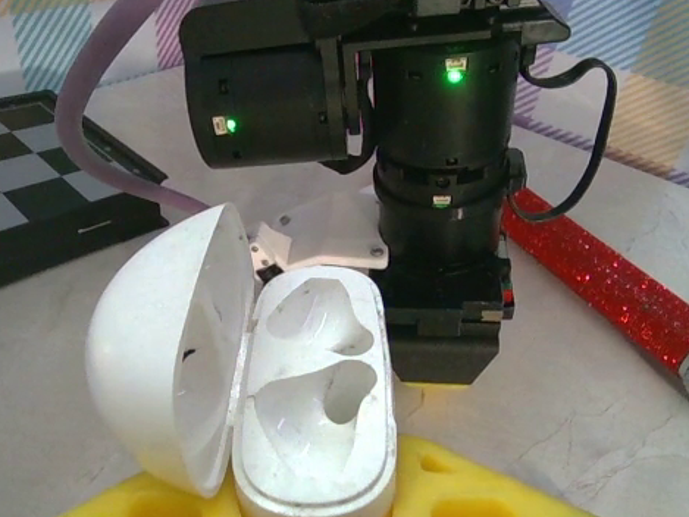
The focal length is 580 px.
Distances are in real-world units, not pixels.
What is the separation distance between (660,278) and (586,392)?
0.553 ft

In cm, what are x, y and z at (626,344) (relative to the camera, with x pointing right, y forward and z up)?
(18.9, 39.6, -5.8)

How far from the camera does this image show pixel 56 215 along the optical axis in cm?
34.7

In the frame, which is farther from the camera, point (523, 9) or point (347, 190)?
point (347, 190)

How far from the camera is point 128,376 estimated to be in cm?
5.9

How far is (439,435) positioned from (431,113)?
0.176 m

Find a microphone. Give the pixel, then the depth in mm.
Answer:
[648,320], 373 mm

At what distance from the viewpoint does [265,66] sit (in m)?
0.211

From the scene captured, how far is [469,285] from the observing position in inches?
10.26

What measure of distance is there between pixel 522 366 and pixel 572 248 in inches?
4.41

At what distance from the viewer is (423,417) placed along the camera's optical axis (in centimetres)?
31.9

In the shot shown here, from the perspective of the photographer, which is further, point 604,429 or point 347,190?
point 347,190

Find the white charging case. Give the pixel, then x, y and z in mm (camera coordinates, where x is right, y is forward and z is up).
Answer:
(310, 401), at (-4, 75, -19)

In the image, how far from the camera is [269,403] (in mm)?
72

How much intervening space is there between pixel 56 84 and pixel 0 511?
482 mm

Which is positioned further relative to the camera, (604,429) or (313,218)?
(604,429)

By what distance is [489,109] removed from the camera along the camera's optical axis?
0.218 metres

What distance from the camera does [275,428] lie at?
7.0 cm

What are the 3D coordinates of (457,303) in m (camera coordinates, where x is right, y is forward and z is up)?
(0.049, 0.254, -0.019)
